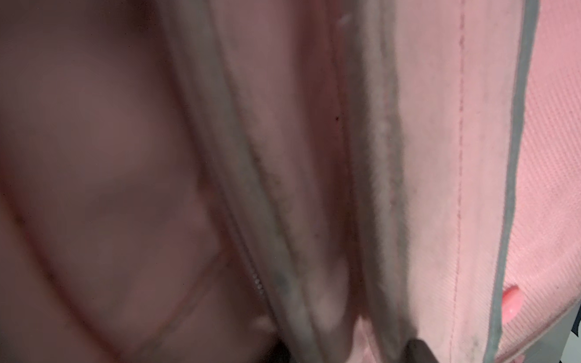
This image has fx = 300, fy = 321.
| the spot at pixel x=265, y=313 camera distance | 8.6 centimeters |
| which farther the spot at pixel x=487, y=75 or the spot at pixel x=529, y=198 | the spot at pixel x=529, y=198 |
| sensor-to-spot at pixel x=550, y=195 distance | 10.4 centimeters |
